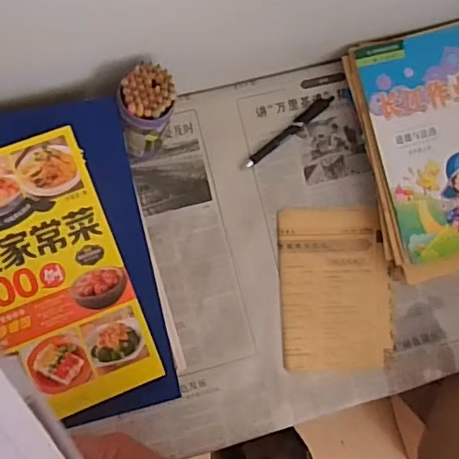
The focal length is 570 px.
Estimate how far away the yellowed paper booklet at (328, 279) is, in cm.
70.3
